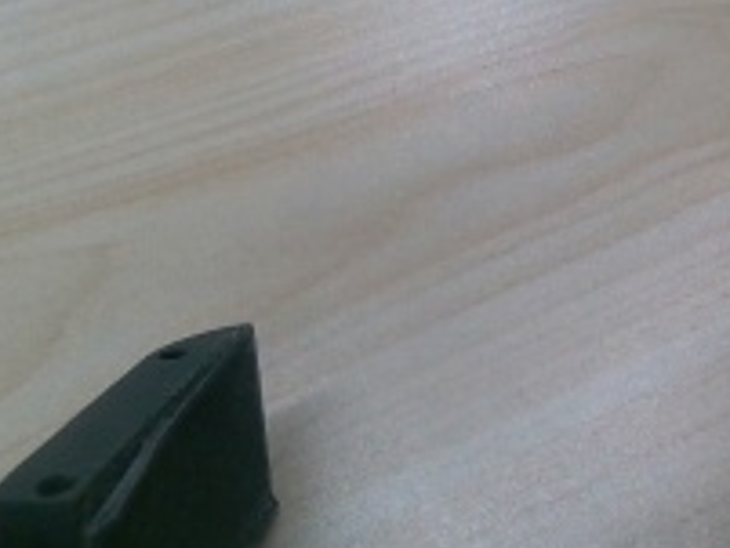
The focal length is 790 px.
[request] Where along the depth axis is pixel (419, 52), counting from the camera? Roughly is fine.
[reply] 15 cm
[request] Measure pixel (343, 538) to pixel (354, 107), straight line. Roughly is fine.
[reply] 8 cm
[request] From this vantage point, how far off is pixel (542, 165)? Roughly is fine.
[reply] 14 cm
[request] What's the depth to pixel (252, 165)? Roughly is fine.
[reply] 15 cm
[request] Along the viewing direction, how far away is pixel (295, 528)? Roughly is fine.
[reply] 12 cm
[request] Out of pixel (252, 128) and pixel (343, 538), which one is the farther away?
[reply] pixel (252, 128)
